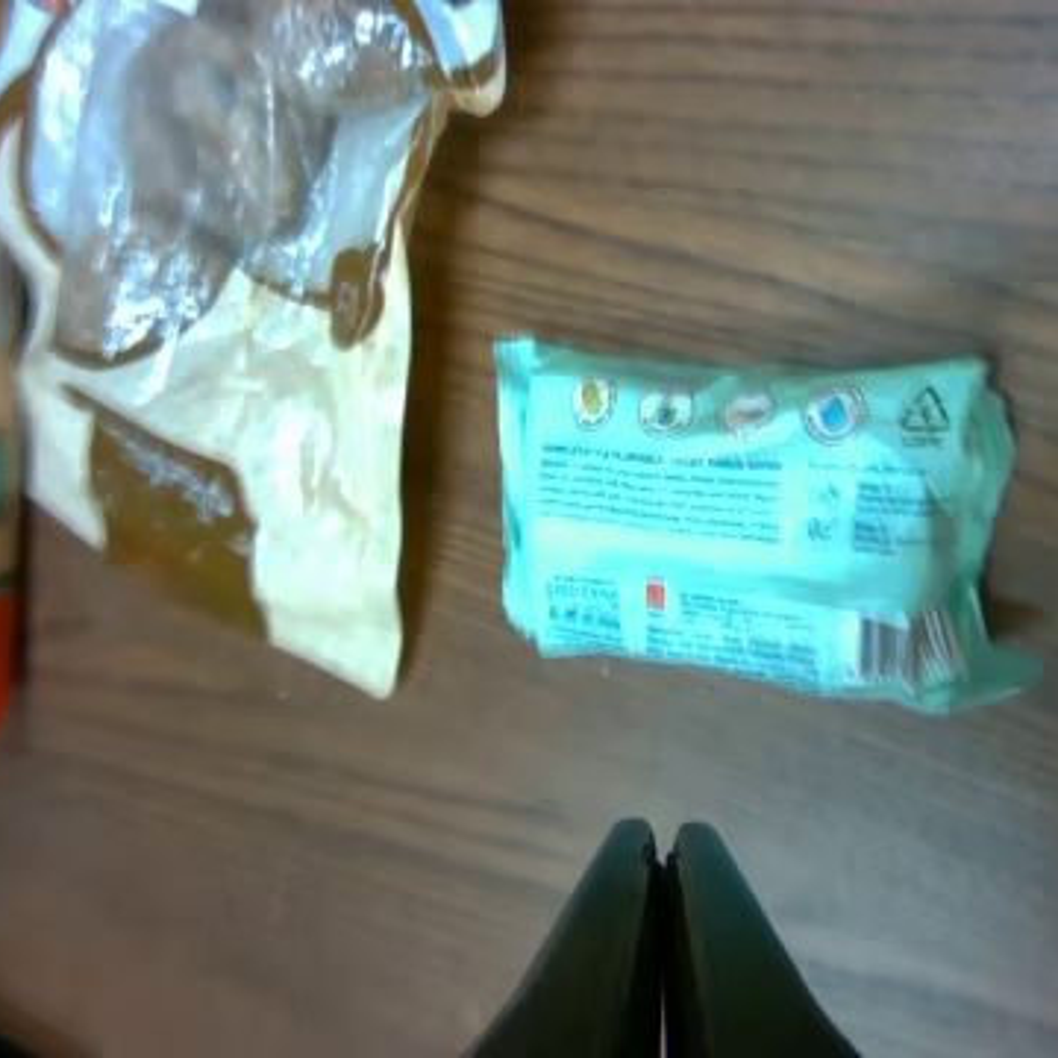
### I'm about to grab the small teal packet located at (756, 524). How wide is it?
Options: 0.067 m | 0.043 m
0.067 m

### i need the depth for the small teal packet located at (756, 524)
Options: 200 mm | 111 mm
200 mm

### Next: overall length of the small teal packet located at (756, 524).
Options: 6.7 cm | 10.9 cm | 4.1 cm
10.9 cm

